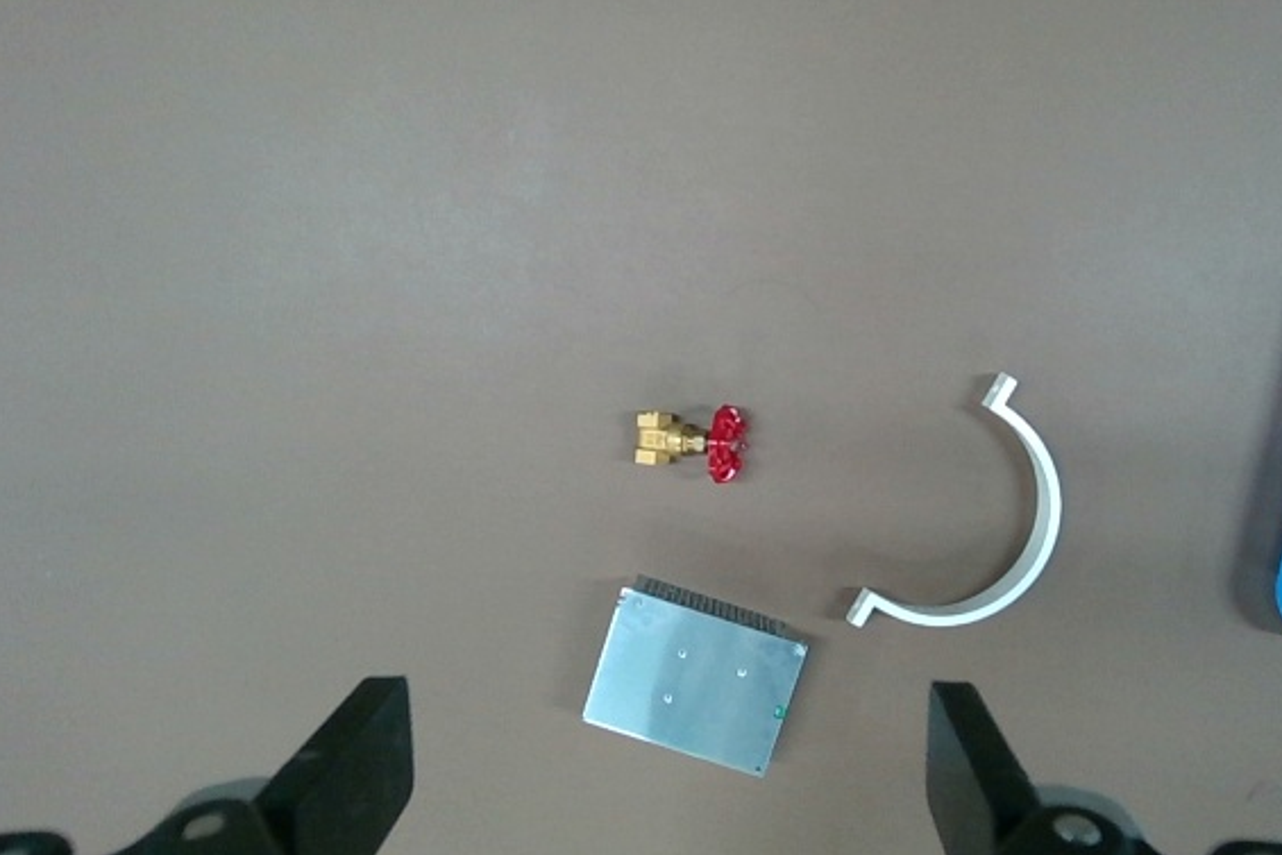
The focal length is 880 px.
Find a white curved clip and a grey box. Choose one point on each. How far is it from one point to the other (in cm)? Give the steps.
White curved clip: pixel (1013, 586), depth: about 59.4 cm
Grey box: pixel (695, 681), depth: about 58.8 cm
Gap in the image plane: about 22.4 cm
Depth gap = 59.4 - 58.8 = 0.6 cm
Distance = sqrt(gap in the image plane^2 + depth gap^2) = sqrt(22.4^2 + 0.6^2) = 22.4 cm
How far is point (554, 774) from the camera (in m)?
0.636
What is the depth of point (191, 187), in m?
0.609
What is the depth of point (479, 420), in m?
0.617
